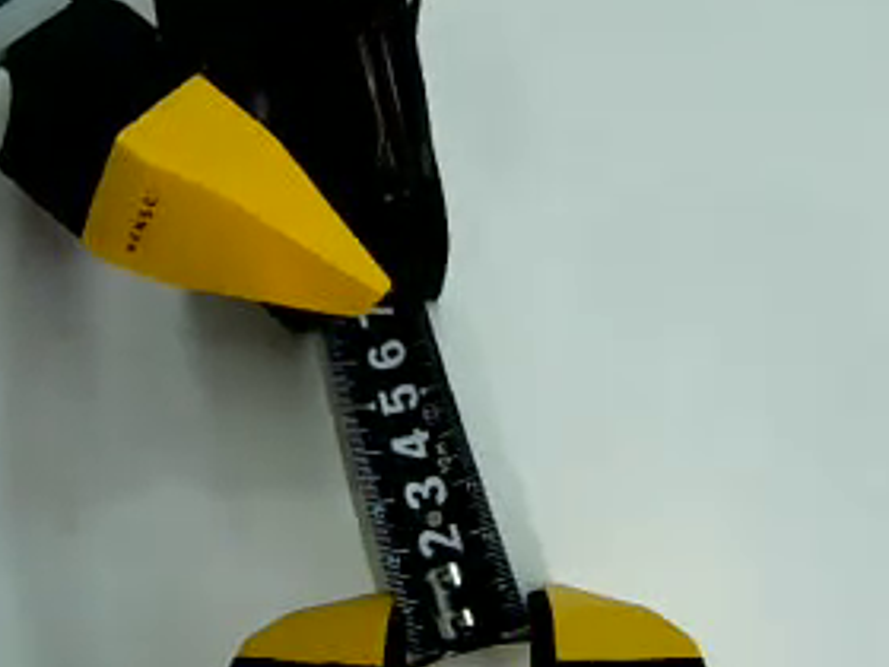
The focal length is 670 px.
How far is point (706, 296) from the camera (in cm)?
15.6
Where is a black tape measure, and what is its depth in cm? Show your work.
Position in the image: (420, 497)
Opposite edges: (361, 500), (473, 465)
Apparent size = √((473 − 361)² + (500 − 465)²) = 117 px
Real size ≈ 2.2 cm
Depth = focal length × real size ÷ apparent size = 670 × 2.2 ÷ 117 = 12.6 cm
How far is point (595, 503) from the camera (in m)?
0.14
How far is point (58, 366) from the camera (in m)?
0.15
